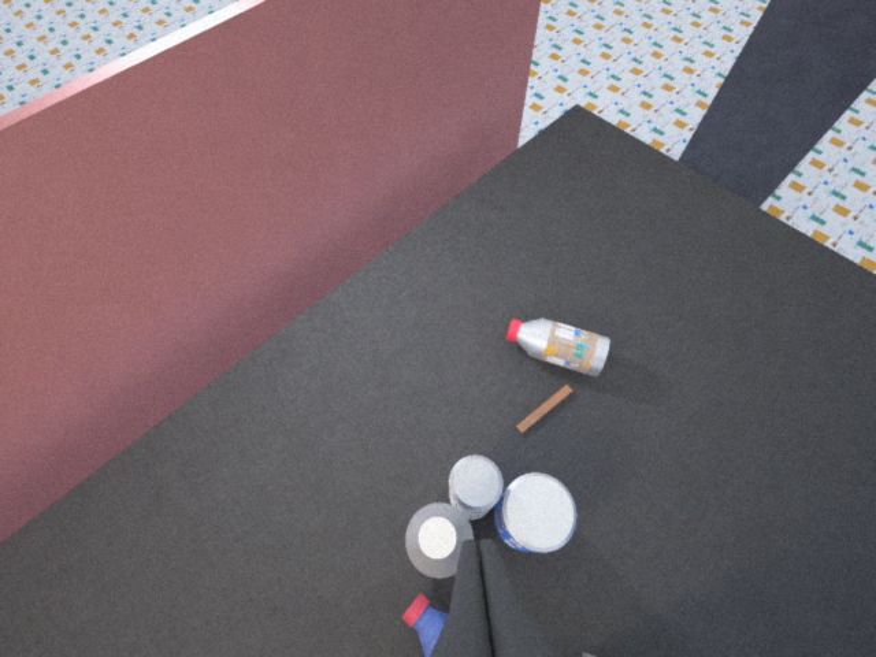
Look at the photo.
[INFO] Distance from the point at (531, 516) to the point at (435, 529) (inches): 5
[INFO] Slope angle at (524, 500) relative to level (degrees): 0
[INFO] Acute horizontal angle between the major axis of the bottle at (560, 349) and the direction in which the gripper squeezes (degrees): 22
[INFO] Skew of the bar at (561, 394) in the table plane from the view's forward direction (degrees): 56
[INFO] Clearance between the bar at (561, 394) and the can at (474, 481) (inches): 3
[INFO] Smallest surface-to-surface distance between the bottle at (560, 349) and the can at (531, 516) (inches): 6
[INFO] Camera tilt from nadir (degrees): 27
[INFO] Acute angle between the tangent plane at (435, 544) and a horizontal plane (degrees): 0
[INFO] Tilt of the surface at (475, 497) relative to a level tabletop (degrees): 0
